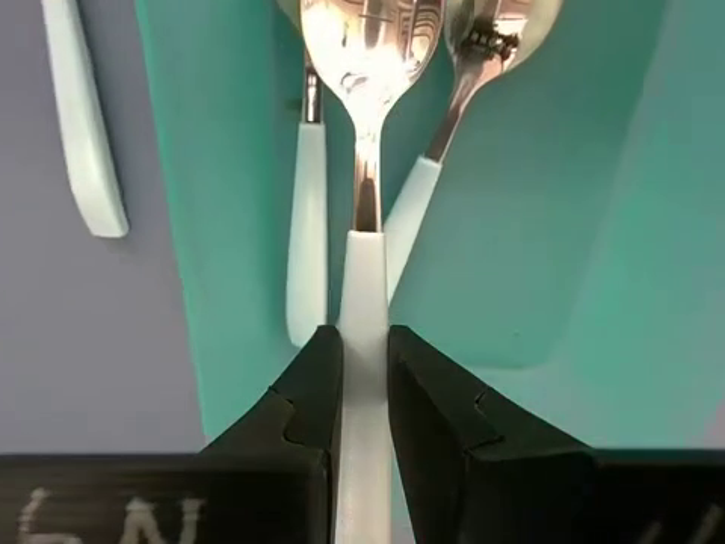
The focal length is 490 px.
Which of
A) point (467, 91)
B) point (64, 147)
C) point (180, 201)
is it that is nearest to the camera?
point (467, 91)

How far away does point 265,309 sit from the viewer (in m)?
0.200

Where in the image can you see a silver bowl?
(361, 37)

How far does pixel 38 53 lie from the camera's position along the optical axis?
0.158 meters

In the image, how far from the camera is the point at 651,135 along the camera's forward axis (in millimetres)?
151

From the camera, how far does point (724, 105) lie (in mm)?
146

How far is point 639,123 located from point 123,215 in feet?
0.580

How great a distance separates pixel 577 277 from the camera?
176 millimetres

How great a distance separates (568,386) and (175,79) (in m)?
0.184

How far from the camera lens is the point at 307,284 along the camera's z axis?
0.561ft

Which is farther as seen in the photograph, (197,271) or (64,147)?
(197,271)

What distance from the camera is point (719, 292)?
0.572 ft

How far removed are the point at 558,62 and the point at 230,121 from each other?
0.103m

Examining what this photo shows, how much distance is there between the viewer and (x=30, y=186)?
184mm

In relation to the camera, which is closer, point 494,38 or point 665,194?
point 494,38

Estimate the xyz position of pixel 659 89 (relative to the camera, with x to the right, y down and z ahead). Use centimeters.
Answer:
(8.4, -5.2, 14.5)

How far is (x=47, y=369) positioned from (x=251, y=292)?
0.126 meters

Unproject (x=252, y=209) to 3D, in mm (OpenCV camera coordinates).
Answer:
(-41, -23, 179)
